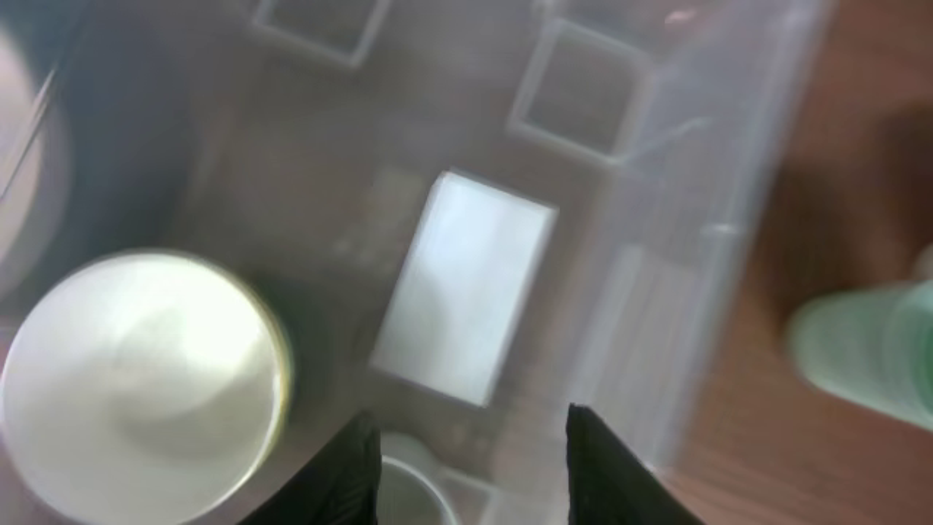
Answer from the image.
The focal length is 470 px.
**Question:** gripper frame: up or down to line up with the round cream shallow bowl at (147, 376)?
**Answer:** Down

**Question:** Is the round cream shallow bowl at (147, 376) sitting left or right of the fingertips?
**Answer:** Left

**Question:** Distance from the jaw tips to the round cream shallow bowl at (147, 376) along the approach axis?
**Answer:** ~127 mm

